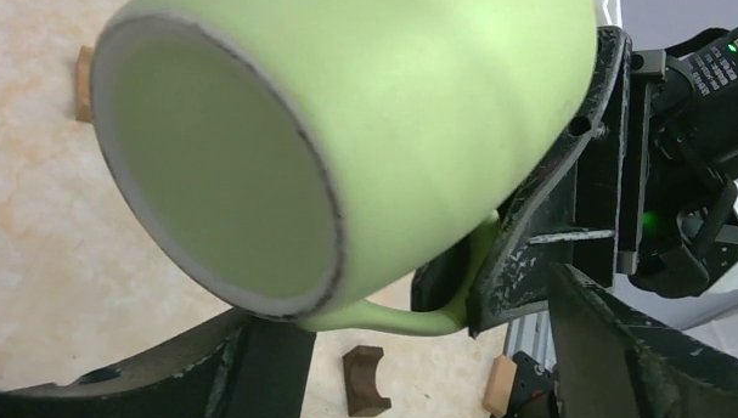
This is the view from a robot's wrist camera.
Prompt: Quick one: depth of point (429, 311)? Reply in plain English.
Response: 6 inches, roughly.

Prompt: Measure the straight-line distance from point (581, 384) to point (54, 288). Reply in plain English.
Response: 17 inches or so.

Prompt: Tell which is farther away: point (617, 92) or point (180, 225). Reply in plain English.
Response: That would be point (617, 92).

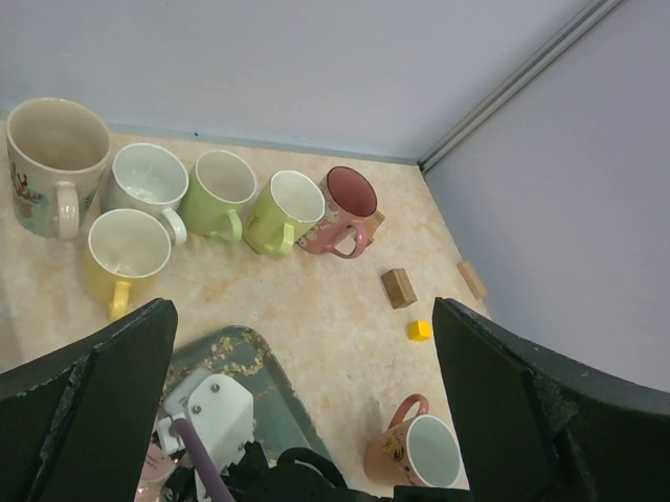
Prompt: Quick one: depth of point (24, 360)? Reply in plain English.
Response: 17 inches, roughly.

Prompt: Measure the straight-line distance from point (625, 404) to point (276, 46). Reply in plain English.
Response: 26 inches or so.

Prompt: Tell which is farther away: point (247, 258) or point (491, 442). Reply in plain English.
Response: That would be point (247, 258).

